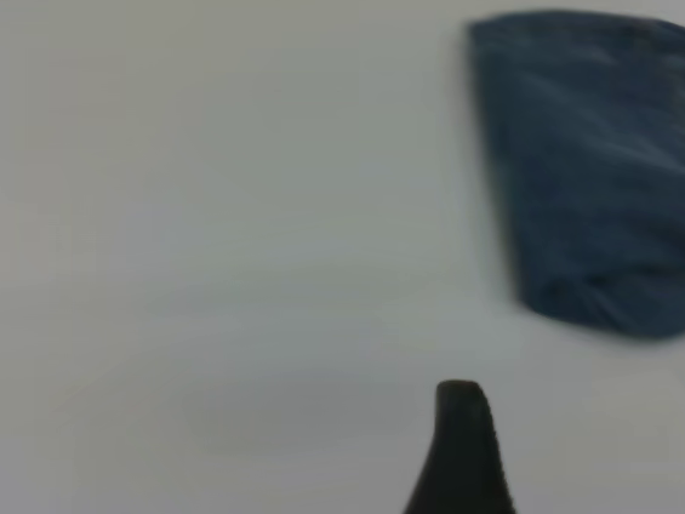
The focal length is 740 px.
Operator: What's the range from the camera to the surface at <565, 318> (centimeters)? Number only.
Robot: 46.9
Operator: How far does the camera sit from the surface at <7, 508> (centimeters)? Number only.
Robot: 40.3
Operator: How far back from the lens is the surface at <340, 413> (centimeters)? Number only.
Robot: 43.4
